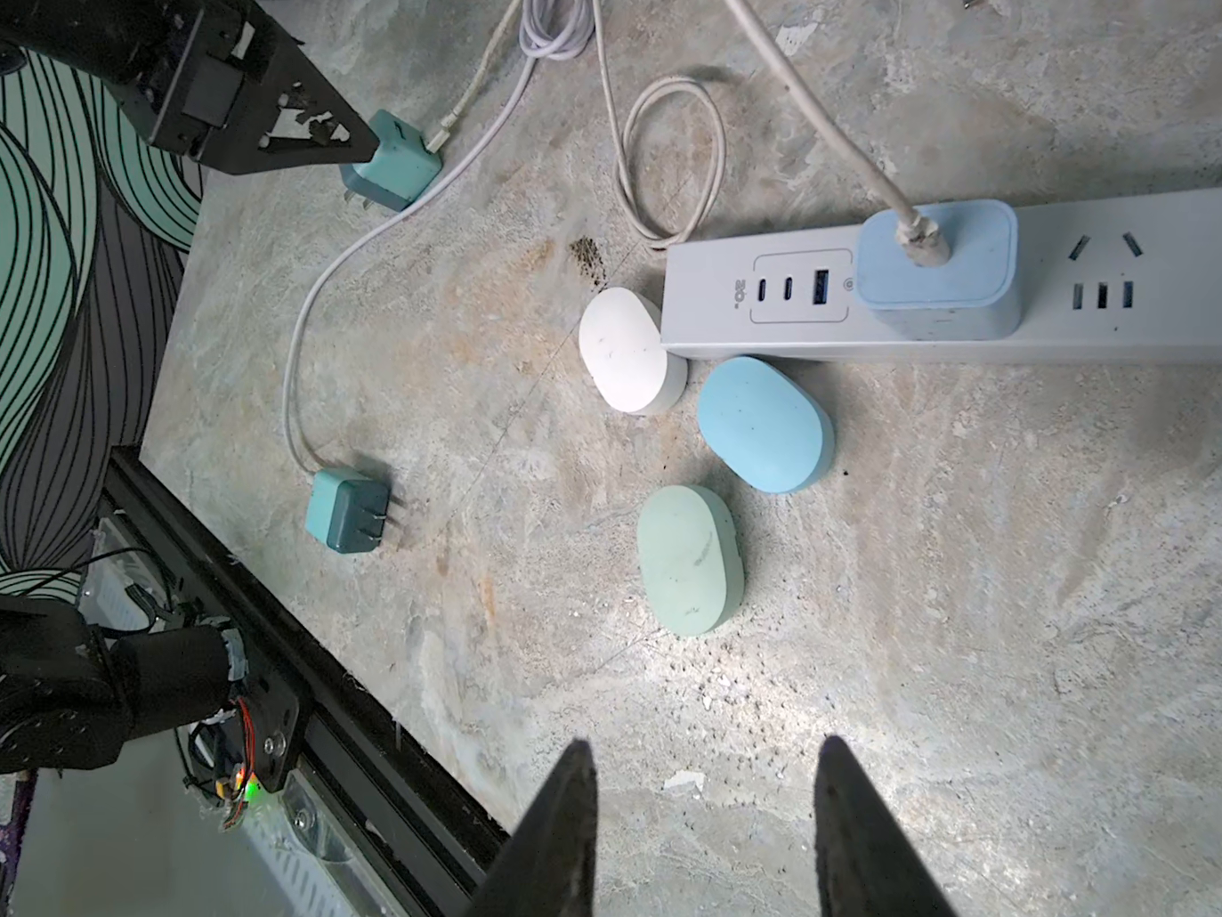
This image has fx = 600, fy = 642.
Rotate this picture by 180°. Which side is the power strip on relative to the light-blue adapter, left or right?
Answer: Left.
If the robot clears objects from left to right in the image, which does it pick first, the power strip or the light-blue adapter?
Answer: The light-blue adapter.
